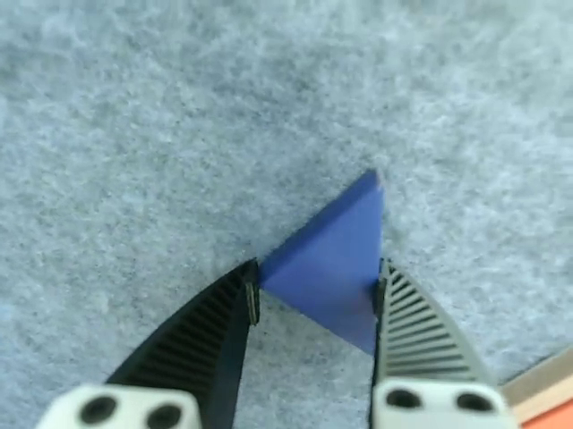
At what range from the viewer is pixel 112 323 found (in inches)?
5.51

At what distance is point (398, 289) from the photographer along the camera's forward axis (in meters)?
0.104

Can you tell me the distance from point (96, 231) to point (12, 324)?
0.068 m

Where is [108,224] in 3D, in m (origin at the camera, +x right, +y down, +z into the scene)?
(-0.049, 0.003, 0.112)

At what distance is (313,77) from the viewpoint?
81 millimetres

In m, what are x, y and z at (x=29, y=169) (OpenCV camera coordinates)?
(-0.065, -0.012, 0.103)

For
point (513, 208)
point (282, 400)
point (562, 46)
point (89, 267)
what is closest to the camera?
point (562, 46)

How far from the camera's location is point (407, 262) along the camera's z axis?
10.7cm

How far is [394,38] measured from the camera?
75 millimetres

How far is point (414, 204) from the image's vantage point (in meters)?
0.096

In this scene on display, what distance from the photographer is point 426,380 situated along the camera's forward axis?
0.077 metres

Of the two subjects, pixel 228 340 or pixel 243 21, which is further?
pixel 228 340

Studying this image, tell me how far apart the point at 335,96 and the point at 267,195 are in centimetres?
3.0

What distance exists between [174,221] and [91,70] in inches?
1.61

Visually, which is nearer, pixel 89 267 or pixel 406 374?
pixel 406 374

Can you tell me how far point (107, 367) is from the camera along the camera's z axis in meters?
0.159

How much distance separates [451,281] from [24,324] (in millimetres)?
146

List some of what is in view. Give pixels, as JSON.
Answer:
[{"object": "loose triangle", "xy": [336, 241]}]
